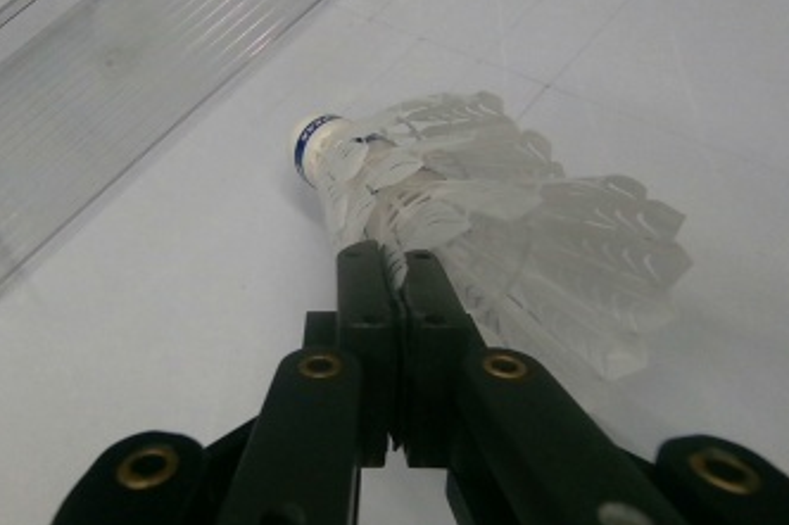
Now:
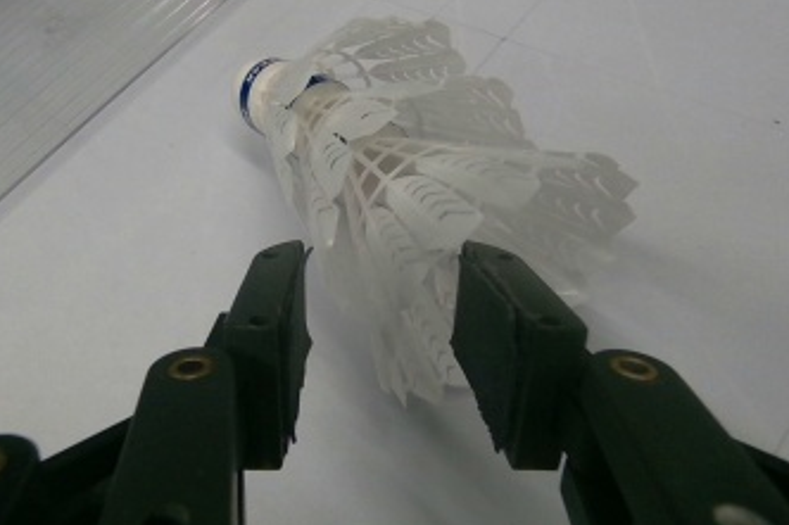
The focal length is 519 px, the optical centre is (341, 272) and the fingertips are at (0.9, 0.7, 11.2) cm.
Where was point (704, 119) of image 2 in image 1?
[749, 176]
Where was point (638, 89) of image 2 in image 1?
[681, 141]
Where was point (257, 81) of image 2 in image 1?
[312, 140]
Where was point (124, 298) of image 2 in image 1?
[179, 327]
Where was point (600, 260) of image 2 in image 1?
[658, 319]
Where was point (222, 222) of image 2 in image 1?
[270, 258]
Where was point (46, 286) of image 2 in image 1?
[105, 312]
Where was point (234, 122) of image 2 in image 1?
[283, 162]
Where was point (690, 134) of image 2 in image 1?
[734, 190]
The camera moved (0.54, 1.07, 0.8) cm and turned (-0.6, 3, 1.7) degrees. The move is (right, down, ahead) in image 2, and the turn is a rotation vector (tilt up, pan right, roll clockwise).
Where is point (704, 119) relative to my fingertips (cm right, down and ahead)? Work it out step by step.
In image 1: (749, 176)
Lens distortion: small
Without the rotation = (749, 176) rotated by (0.6, -3, -1.7) degrees = (705, 163)
Parallax in y = 163 − 119 = 44 px
Pixels from centre = 163 − 272 = -109 px
Depth = (focal length × move down − pixels from centre × move ahead) / parallax = (519 × 1.07 − (-109) × 0.8) / 44 = (555.33 − (-87.2)) / 44 = 642.53 / 44 = 14.6 cm
Right of the camera = (x − centre x) × depth / focal length = (704 − 341) × 14.6 / 519 = 10.2 cm
Down from the camera = (y − centre y) × depth / focal length = (119 − 272) × 14.6 / 519 = -4.3 cm
Offset = (right, down, depth) − fingertips = (10.2, -4.3, 14.6) − (0.9, 0.7, 11.2) = (9.3, -5.0, 3.4) cm
Would the fingertips close on that exact spot? no
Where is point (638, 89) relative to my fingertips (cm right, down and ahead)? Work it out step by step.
In image 1: (681, 141)
Lens distortion: small
Without the rotation = (681, 141) rotated by (0.6, -3, -1.7) degrees = (640, 130)
Parallax in y = 130 − 89 = 41 px
Pixels from centre = 130 − 272 = -142 px
Depth = (focal length × move down − pixels from centre × move ahead) / parallax = (519 × 1.07 − (-142) × 0.8) / 41 = (555.33 − (-113.6)) / 41 = 668.93 / 41 = 16.3 cm
Right of the camera = (x − centre x) × depth / focal length = (638 − 341) × 16.3 / 519 = 9.3 cm
Down from the camera = (y − centre y) × depth / focal length = (89 − 272) × 16.3 / 519 = -5.7 cm
Offset = (right, down, depth) − fingertips = (9.3, -5.7, 16.3) − (0.9, 0.7, 11.2) = (8.4, -6.4, 5.1) cm
Would the fingertips close on that exact spot? no
